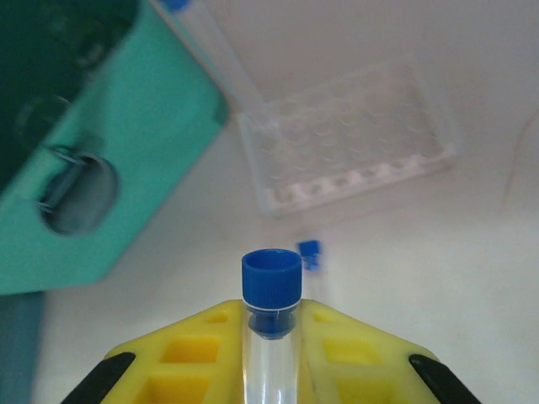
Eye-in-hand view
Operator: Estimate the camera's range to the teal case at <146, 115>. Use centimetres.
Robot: Looks like 20.1 centimetres.
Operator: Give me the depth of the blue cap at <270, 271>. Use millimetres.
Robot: It's about 78 millimetres away.
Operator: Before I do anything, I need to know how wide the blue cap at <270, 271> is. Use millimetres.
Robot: Looks like 14 millimetres.
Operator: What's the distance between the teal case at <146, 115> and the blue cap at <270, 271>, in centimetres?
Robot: Close to 16.0 centimetres.
